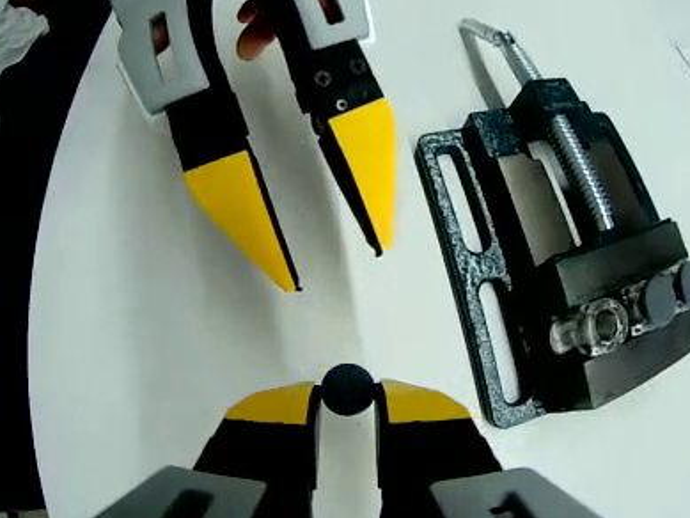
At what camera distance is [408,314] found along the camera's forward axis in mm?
168

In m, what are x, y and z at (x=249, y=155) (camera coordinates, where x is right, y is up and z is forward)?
(-0.029, 0.030, 0.106)

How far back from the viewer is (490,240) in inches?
6.71

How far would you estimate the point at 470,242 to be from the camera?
0.176 metres

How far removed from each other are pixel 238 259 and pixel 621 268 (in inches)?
6.89

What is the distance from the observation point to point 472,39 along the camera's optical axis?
0.219 metres

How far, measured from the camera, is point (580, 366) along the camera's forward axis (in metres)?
0.115

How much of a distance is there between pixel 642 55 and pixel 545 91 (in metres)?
0.195

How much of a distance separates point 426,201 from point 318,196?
0.055 meters

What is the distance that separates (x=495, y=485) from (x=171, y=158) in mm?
223

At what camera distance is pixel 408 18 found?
229mm

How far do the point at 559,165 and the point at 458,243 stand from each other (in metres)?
0.064

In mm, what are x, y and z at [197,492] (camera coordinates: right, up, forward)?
(-26, -43, 55)

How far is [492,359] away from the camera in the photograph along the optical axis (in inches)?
6.09

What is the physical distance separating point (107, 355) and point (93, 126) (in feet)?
0.550

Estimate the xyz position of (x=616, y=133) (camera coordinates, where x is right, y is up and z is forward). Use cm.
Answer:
(17.2, 7.2, 18.1)

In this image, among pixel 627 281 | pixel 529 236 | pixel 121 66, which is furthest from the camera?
pixel 529 236

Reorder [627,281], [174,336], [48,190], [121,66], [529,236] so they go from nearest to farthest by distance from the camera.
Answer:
[121,66] → [627,281] → [529,236] → [174,336] → [48,190]

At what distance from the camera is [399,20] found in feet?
0.752

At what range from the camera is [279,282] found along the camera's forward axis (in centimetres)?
11.8

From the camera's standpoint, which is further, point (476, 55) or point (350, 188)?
point (476, 55)

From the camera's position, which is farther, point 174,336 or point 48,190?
point 48,190

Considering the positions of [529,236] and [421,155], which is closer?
[529,236]
